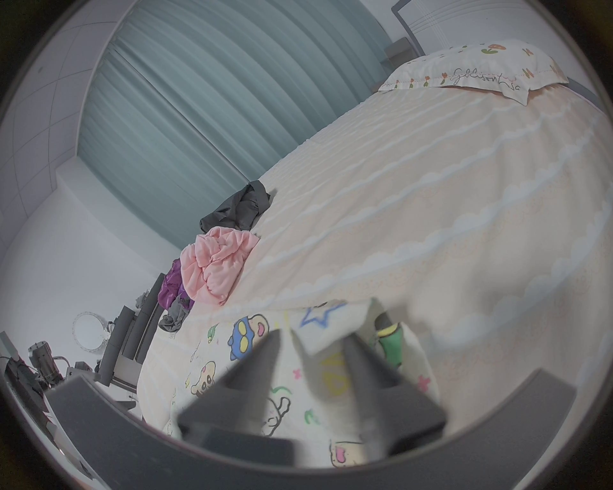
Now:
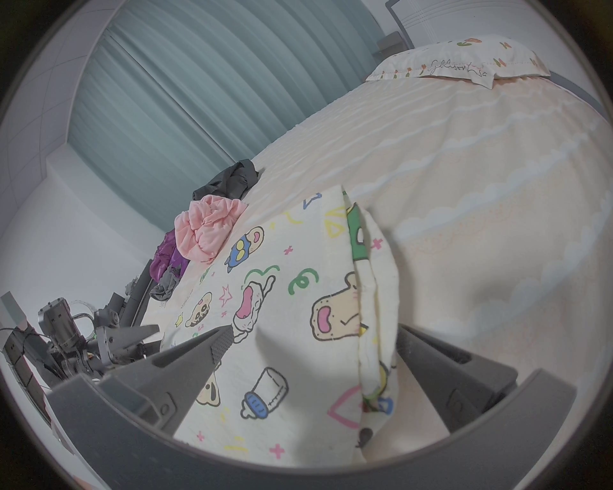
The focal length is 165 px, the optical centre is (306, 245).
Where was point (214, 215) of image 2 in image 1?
[223, 252]
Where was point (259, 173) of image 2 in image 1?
[270, 196]
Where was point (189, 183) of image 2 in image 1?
[199, 196]
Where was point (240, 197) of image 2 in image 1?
[251, 225]
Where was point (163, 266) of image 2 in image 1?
[172, 295]
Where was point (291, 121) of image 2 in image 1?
[301, 134]
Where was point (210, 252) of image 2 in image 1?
[219, 295]
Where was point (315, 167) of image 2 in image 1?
[338, 201]
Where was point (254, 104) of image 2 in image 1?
[262, 118]
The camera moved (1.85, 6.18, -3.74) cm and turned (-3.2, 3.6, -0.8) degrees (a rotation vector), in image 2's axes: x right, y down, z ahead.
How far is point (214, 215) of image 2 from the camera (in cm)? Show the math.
Match in image 1: (223, 252)
Lens distortion: too large to triangulate
Estimated depth ≈ 34.1 cm
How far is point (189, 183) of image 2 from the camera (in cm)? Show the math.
Match in image 1: (199, 196)
Lens distortion: too large to triangulate
Estimated depth ≈ 147.8 cm
